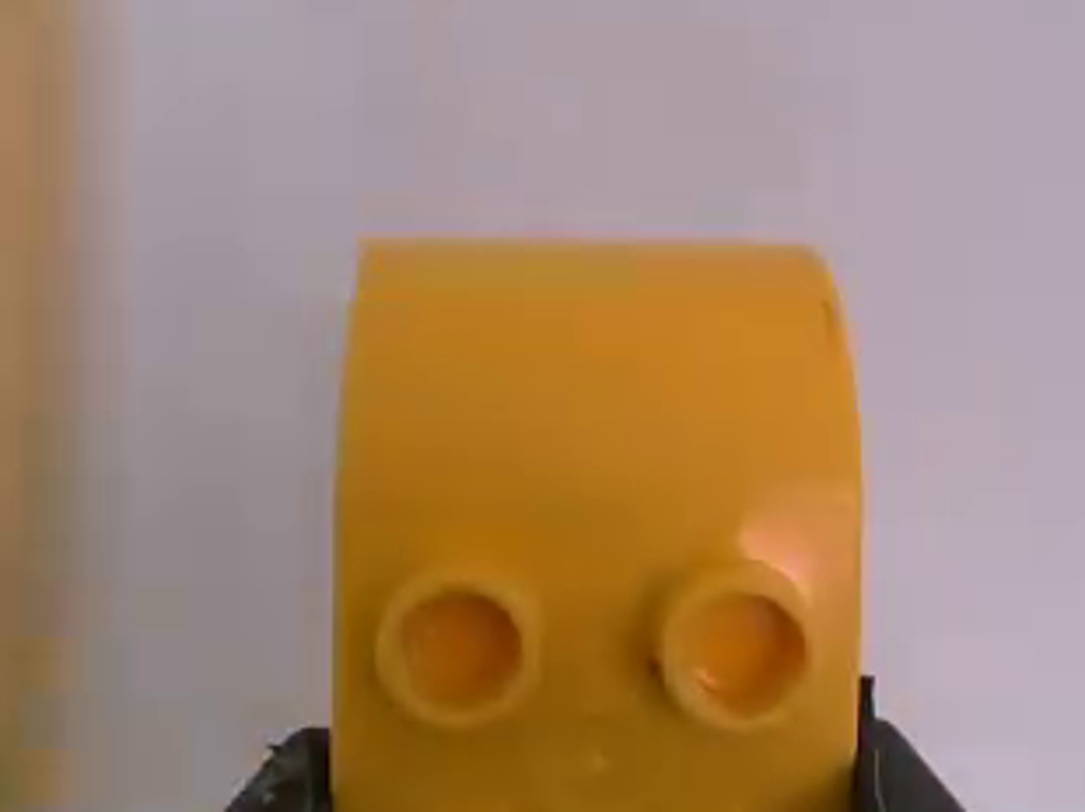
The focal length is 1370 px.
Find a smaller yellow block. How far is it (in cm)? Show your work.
Position in the image: (596, 722)
Edge pixels: (333, 677), (858, 684)
Apparent size = sqrt((858 - 333)^2 + (684 - 677)^2) = 525 px
Physical size: about 3.1 cm
Distance = focal length * physical size / apparent size = 1370 * 3.1 / 525 = 8.1 cm
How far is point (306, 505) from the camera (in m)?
0.245
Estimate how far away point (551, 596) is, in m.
0.080
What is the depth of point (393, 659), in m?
0.078
